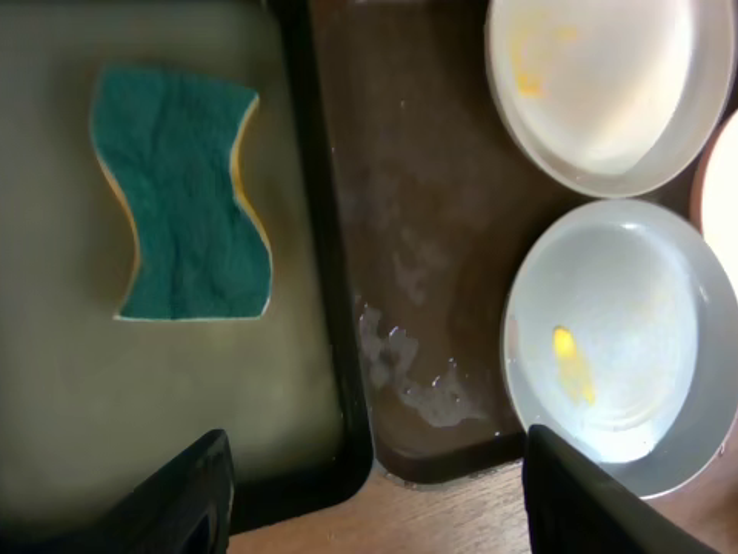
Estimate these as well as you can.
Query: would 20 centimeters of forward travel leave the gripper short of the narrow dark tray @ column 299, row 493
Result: No.
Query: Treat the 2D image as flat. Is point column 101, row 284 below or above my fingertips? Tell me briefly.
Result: In the 2D image, point column 101, row 284 is above the fingertips.
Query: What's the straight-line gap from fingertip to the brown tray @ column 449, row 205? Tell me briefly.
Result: approx 22.4 centimeters
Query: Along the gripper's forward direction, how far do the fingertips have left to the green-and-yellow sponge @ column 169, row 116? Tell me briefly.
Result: Still 16.5 centimeters.
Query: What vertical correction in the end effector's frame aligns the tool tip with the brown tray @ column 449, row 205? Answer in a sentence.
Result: The gripper's vertical error to the brown tray @ column 449, row 205, expressed in its own frame, is 2.1 centimeters down.
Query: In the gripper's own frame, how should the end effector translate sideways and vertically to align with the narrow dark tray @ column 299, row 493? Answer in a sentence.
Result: Move the gripper 4.3 centimeters to the left and 14.5 centimeters down.
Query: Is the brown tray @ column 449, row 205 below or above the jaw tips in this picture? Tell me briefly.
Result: The brown tray @ column 449, row 205 appears above the jaw tips in the picture.
